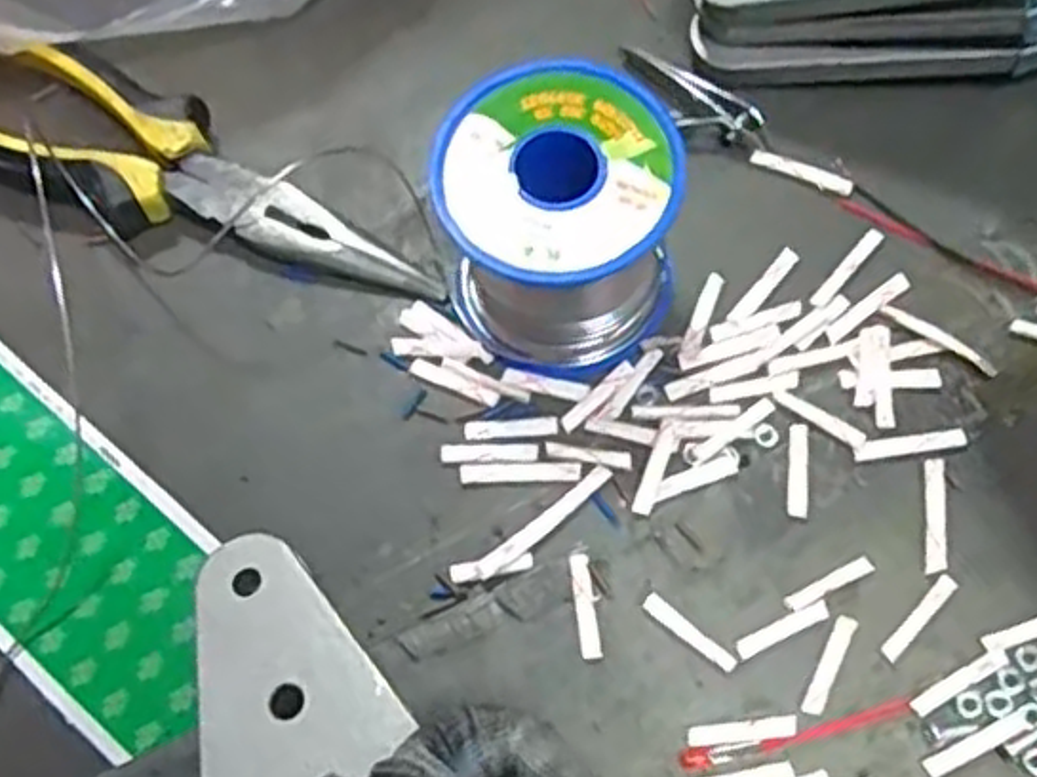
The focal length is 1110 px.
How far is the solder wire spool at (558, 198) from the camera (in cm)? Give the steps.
Opposite edges: (560, 59), (560, 376)
True size ≈ 9.0 cm
Size in the image = 376 - 59 = 317 px
Depth = focal length * true size / size in the image = 1110 * 9.0 / 317 = 31.5 cm
